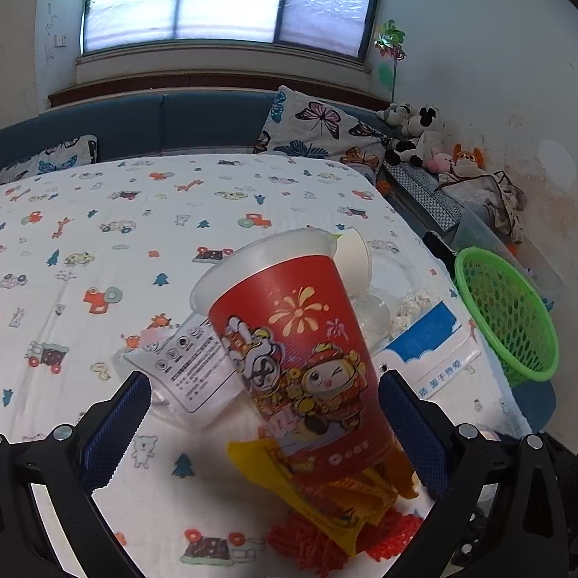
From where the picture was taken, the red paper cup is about 4.8 inches away.
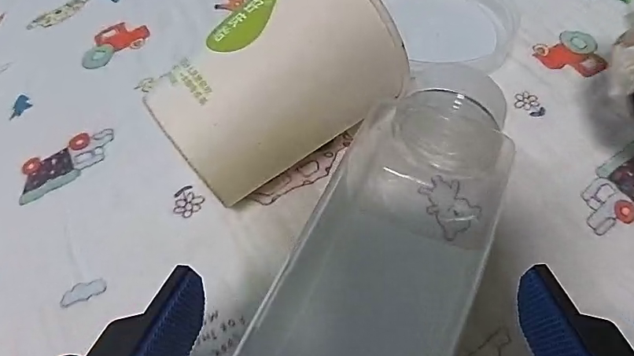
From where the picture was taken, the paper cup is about 6.2 inches away.
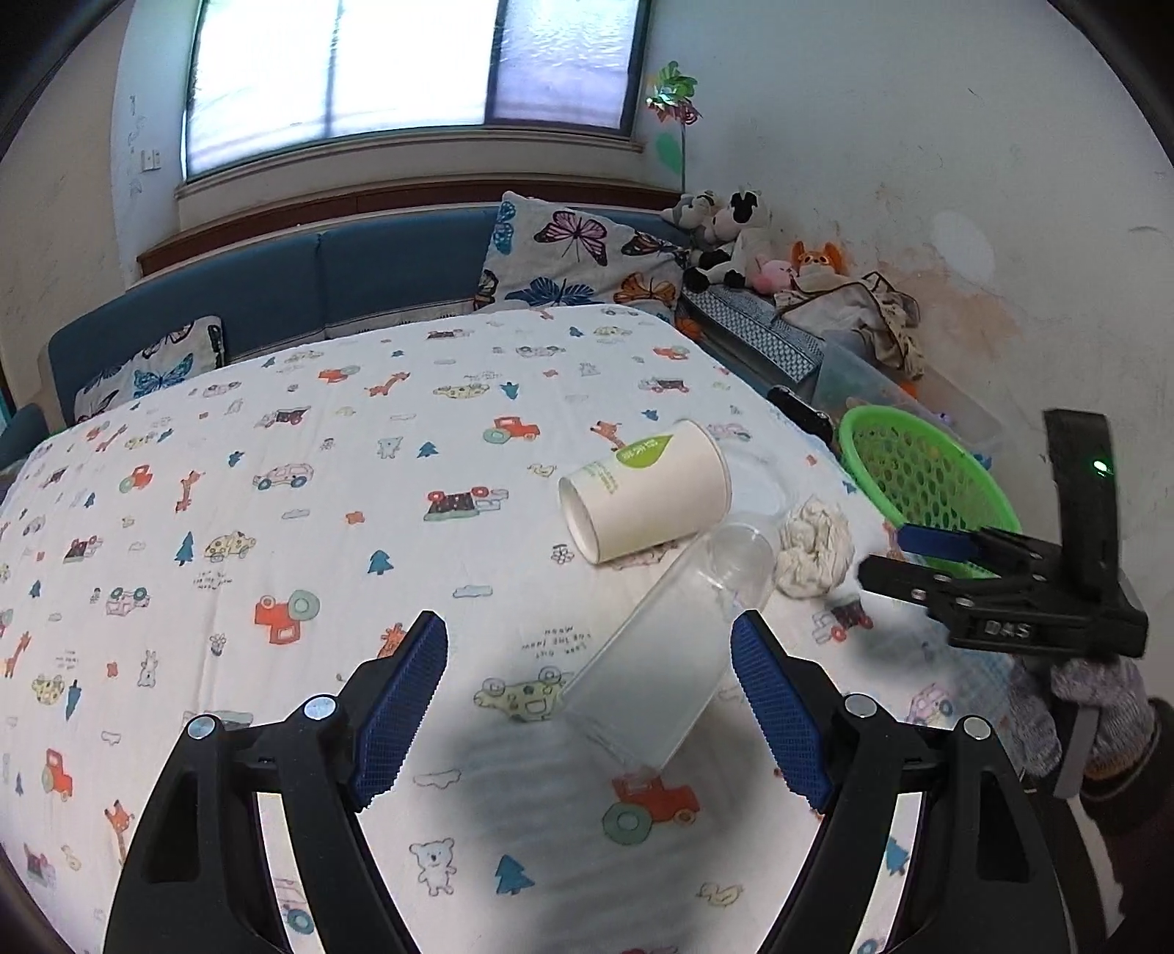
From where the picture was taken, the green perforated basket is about 19.0 inches away.
